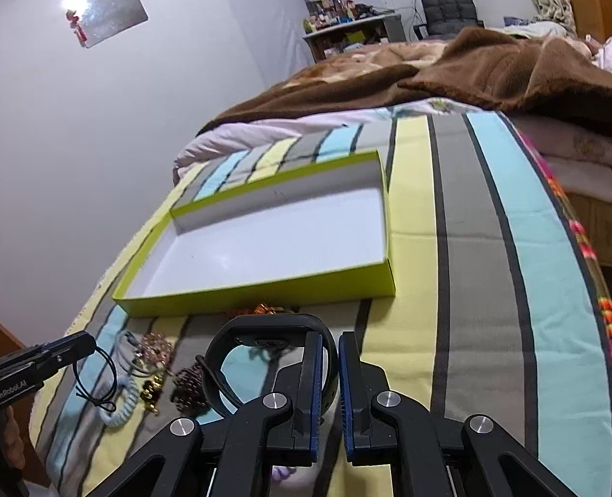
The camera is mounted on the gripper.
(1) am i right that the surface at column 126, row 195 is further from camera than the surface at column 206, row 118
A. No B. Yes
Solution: A
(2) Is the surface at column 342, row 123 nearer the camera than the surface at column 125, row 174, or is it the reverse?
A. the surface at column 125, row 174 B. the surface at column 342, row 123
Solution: B
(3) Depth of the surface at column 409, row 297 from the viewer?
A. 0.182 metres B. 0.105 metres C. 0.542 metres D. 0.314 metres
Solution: A
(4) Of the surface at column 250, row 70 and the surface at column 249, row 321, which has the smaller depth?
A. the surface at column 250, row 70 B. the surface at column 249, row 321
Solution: B
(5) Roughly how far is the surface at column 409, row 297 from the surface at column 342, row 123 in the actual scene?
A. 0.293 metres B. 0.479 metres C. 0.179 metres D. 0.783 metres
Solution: B
